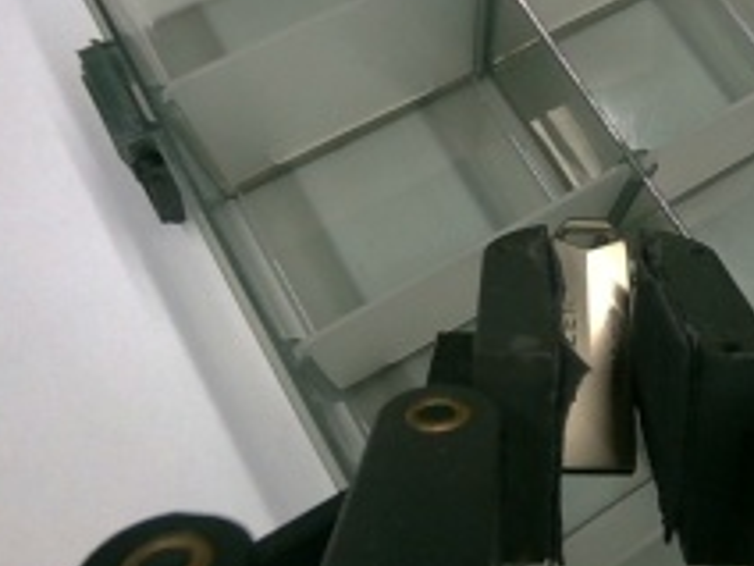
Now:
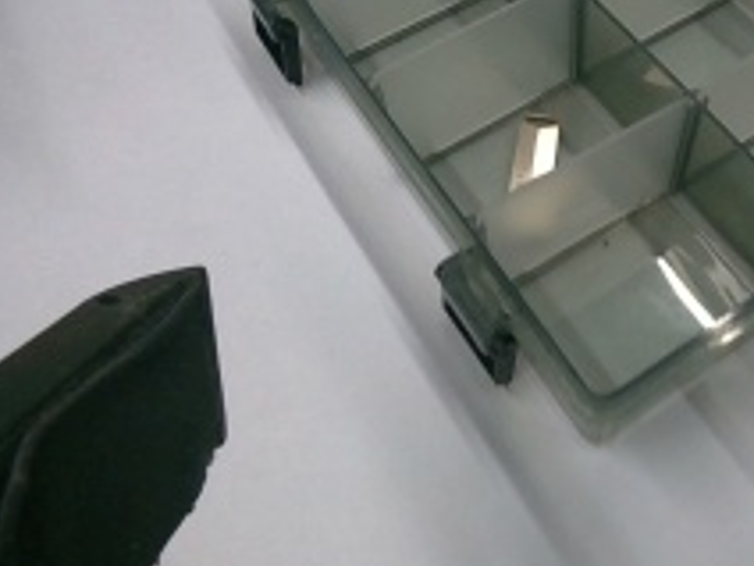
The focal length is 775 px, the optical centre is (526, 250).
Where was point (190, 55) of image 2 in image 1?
[6, 137]
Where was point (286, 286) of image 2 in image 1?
out of view
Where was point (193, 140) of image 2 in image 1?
[8, 298]
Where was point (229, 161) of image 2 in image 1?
[65, 342]
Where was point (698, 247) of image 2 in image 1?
out of view
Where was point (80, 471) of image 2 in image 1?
on the gripper
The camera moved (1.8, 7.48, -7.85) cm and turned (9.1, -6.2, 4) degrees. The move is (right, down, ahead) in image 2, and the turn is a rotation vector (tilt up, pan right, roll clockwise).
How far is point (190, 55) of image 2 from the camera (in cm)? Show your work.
Same point in image 1: (6, 137)
Lens distortion: small
Without the rotation = (6, 137) rotated by (-9.1, 6.2, -4) degrees = (121, 295)
Disparity in y = 295 - 55 = 240 px
Pixels from centre = 295 - 250 = 45 px
Depth = (focal length × move down - pixels from centre × move ahead) / disparity = (775 × 7.48 - 45 × (-7.85)) / 240 = (5797 - (-353.25)) / 240 = 6150.25 / 240 = 25.6 cm
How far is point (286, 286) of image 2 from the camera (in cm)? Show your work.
Same point in image 1: out of view, so can't triangulate
Depth ≈ 21.2 cm
